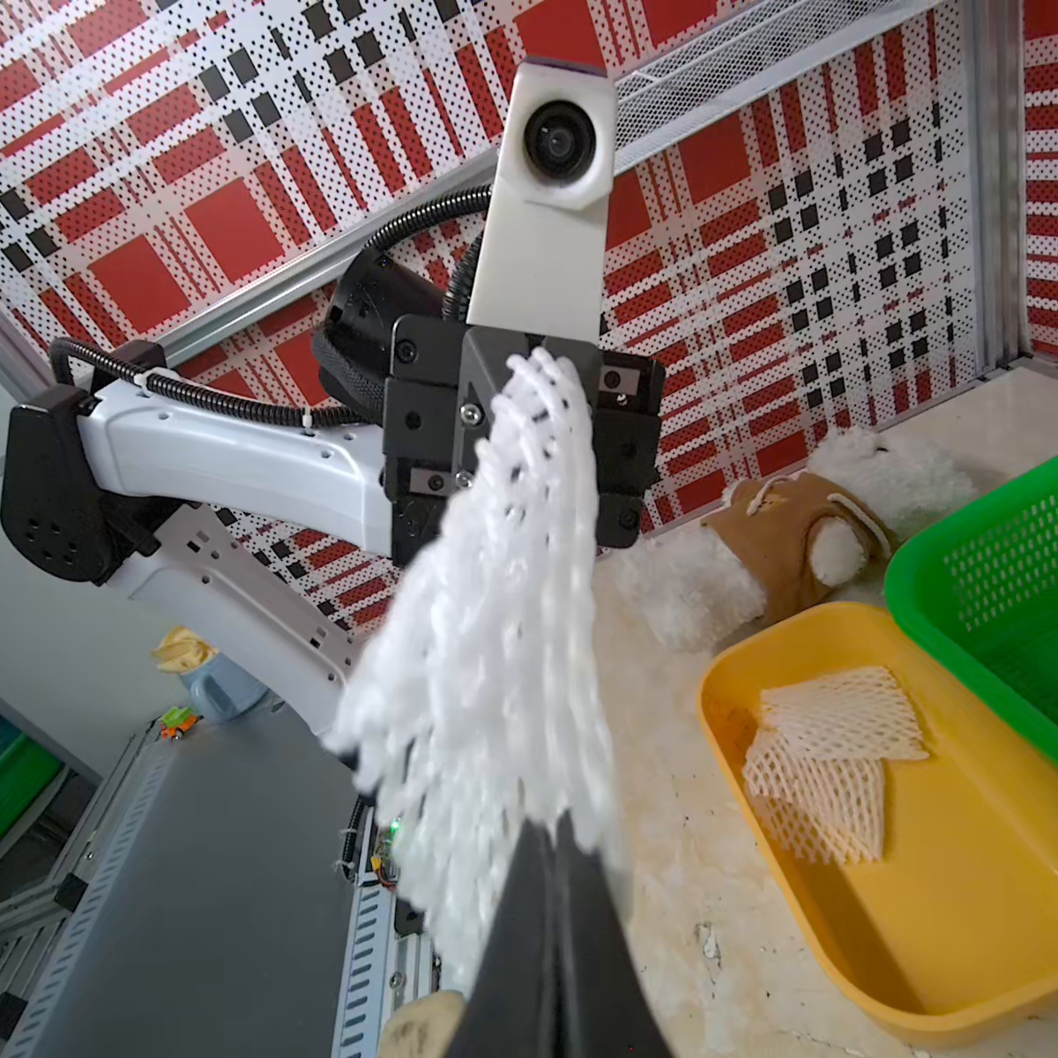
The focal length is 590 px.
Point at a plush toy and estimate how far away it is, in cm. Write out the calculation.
Pixel: (801, 531)
Edge pixels: (646, 620), (936, 447)
Apparent size = √((936 - 646)² + (620 - 447)²) = 338 px
Real size ≈ 29.8 cm
Depth = focal length · real size / apparent size = 590 · 29.8 / 338 = 52.0 cm
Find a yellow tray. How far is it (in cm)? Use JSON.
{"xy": [1002, 901], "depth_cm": 34.0}
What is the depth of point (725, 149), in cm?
61.8
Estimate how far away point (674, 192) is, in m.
0.630
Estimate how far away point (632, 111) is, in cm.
55.1
